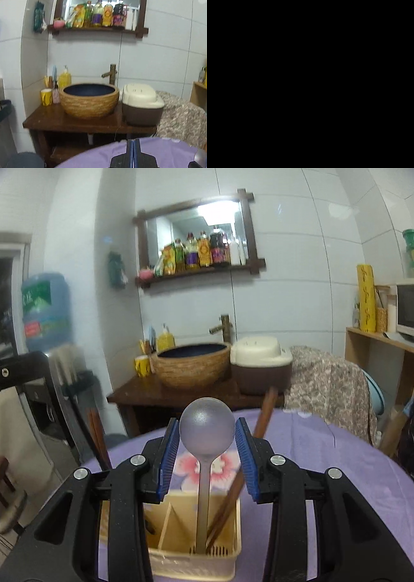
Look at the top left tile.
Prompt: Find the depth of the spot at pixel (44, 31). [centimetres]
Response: 100.8 cm.

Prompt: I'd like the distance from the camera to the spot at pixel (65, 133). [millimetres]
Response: 1115 mm.

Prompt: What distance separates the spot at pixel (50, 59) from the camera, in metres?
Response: 1.145 m.

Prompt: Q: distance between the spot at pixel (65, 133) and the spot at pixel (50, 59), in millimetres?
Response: 606 mm.

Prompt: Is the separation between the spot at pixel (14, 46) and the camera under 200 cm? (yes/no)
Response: Yes.

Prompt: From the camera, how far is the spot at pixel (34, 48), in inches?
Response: 35.3 in.

